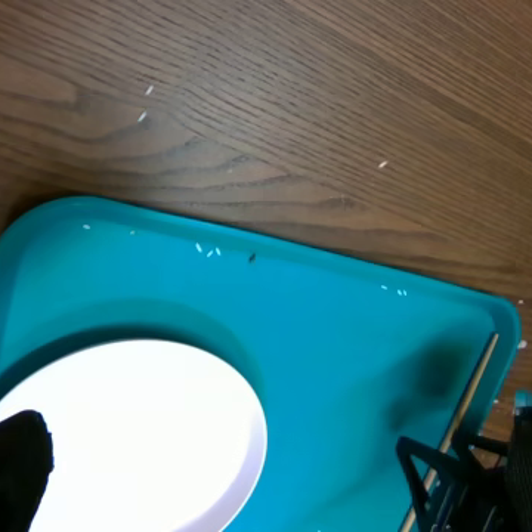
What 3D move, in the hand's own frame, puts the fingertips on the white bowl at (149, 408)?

Left 0.084 meters, down 0.144 meters, forward 0.164 meters.

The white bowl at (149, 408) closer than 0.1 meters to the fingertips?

No.

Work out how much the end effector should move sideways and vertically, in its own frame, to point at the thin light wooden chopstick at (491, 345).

Right 0.186 meters, down 0.176 meters.

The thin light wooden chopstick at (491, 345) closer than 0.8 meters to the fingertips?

Yes.

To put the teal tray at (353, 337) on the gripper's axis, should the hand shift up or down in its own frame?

Down.

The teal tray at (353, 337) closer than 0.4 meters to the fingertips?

Yes.

